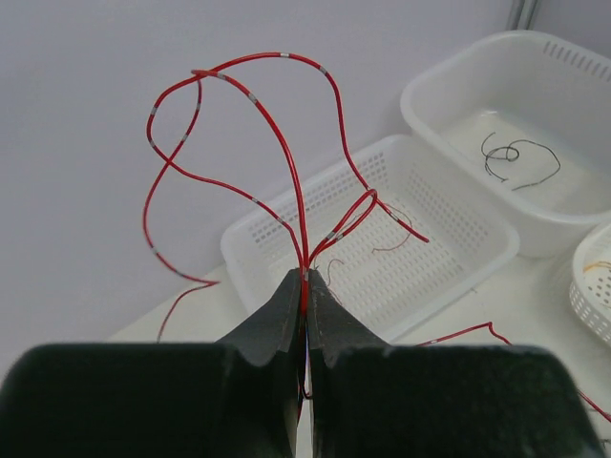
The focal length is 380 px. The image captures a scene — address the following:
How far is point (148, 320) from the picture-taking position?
62.1 cm

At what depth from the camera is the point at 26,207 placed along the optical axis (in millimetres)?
390

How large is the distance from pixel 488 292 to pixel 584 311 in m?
0.115

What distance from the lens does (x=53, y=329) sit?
0.545 meters

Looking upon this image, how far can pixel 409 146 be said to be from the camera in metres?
0.567

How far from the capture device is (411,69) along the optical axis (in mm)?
543

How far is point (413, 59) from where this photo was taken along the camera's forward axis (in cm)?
53.1

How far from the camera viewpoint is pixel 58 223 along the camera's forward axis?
42.4cm

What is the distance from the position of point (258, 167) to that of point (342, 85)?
0.159 meters

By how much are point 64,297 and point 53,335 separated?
0.089 metres

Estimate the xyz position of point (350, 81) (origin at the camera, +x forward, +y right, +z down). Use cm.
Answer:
(49.7, 7.8, -21.2)

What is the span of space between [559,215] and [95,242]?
557 mm

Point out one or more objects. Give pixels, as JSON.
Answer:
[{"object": "red cable", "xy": [286, 162]}]

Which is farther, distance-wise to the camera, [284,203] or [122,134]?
[284,203]

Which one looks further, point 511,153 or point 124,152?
point 511,153

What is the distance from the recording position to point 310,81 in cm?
46.2

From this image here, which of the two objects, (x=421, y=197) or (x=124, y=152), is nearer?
(x=124, y=152)

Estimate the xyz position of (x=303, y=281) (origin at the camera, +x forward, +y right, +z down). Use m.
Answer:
(0.124, 0.003, 0.015)
